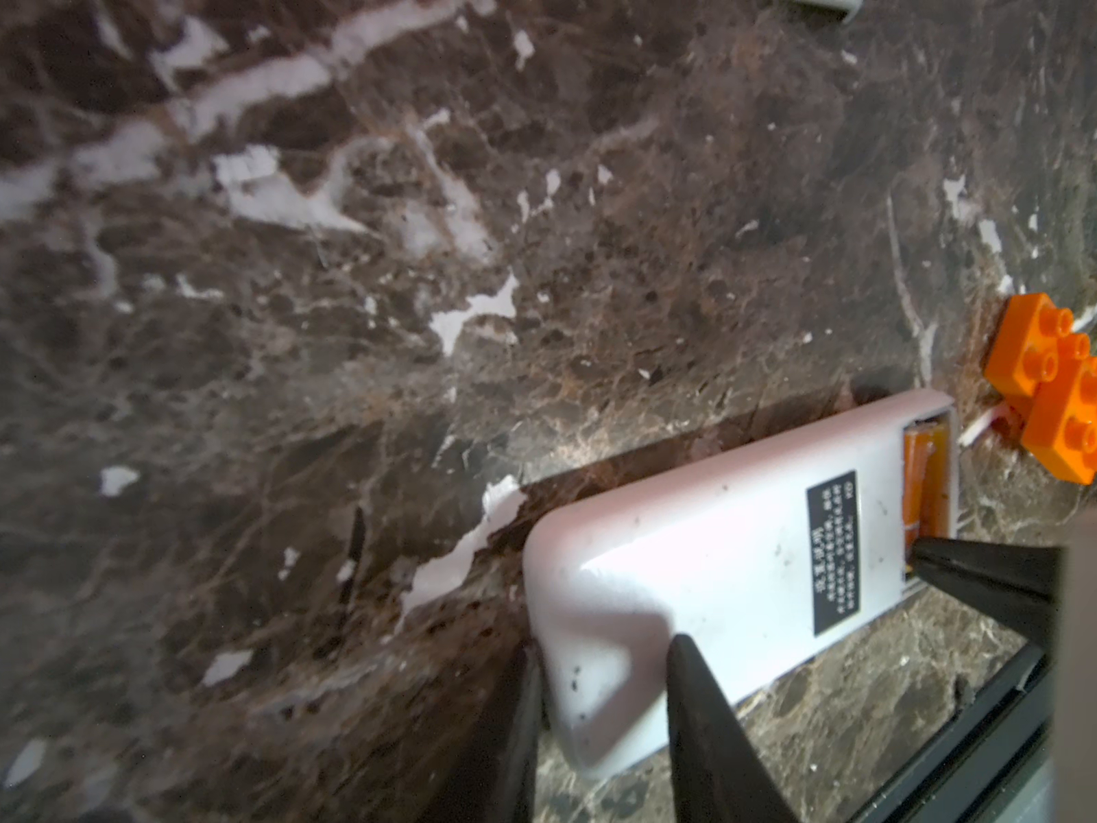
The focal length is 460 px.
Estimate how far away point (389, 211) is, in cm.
8.4
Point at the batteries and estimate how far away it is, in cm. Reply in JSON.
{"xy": [925, 484], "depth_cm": 12.8}
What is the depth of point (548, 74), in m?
0.094
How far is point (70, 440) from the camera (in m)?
0.069
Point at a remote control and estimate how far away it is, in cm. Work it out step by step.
Location: (704, 570)
Opposite edges: (715, 456), (789, 672)
Apparent size = sqrt((789 - 715)^2 + (672 - 456)^2) = 228 px
Actual size ≈ 5.2 cm
Depth = focal length * actual size / apparent size = 460 * 5.2 / 228 = 10.5 cm
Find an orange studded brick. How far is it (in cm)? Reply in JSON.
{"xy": [1054, 391], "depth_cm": 15.9}
